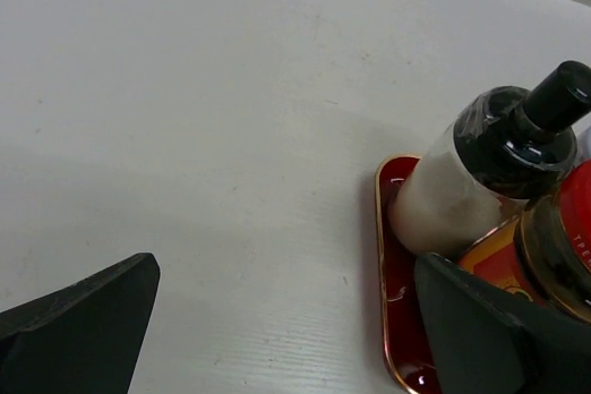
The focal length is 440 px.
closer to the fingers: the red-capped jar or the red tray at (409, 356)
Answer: The red-capped jar.
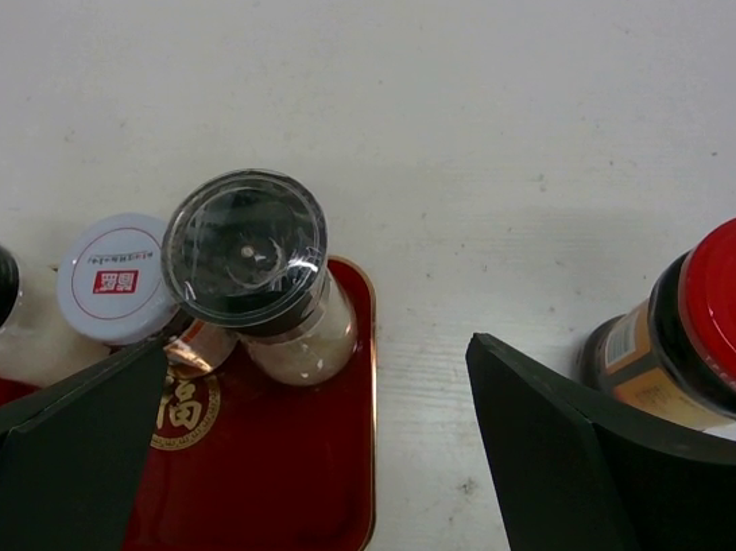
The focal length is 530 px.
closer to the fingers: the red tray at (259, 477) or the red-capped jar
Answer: The red-capped jar.
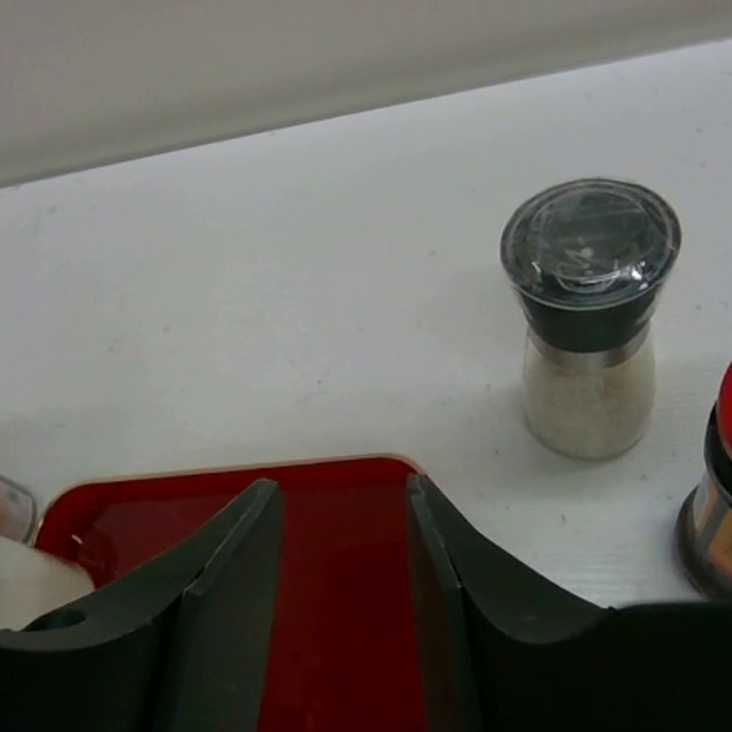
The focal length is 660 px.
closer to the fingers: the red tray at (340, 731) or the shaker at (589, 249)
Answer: The shaker.
